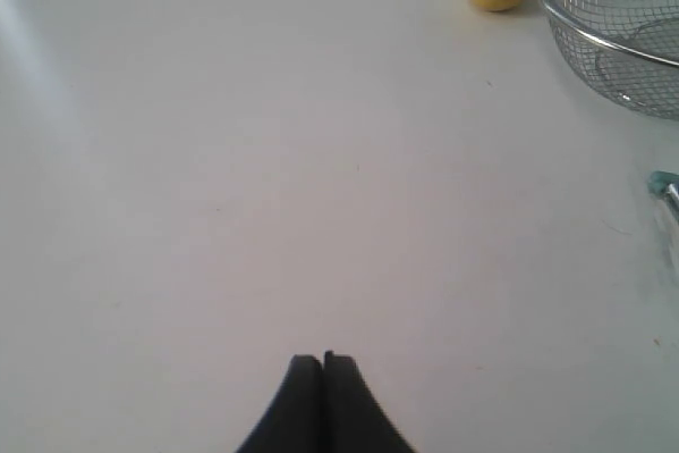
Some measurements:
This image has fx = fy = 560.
the peeler seen at (x=668, y=187) left/right of gripper: right
the basket seen at (x=616, y=50) left/right of gripper: right
